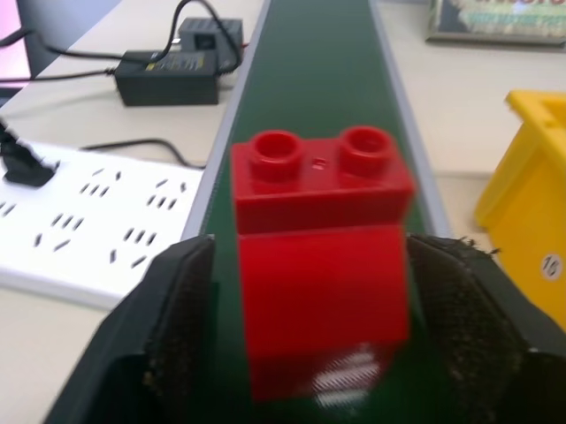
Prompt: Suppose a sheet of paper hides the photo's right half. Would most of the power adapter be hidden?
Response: no

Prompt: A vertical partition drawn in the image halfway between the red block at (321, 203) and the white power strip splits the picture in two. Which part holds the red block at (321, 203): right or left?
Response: right

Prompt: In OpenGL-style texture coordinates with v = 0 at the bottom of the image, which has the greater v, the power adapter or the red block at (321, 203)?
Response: the power adapter

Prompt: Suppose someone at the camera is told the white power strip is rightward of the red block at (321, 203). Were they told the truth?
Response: no

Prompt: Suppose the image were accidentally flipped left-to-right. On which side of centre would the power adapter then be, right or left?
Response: right

